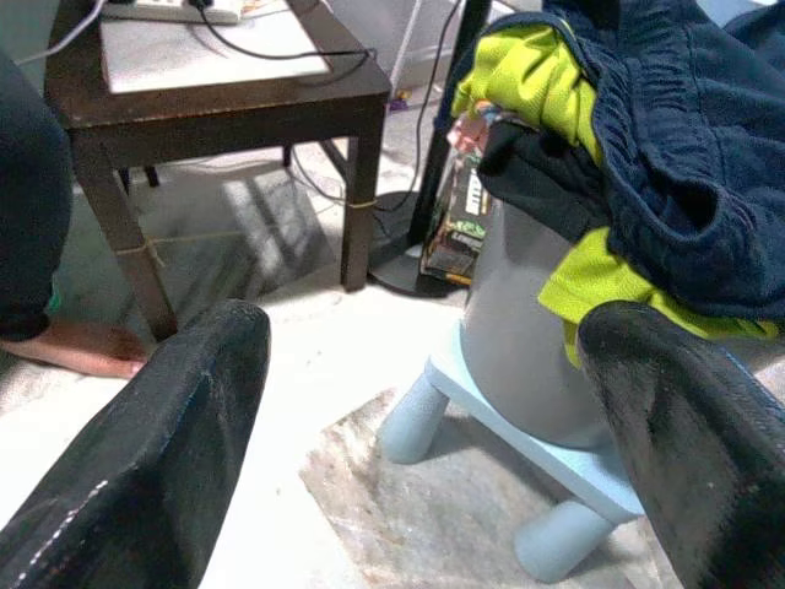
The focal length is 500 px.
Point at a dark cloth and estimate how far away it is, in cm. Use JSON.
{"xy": [530, 168], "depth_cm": 32.2}
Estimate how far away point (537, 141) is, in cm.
31.3
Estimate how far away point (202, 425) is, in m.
0.067
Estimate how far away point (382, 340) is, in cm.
92.8
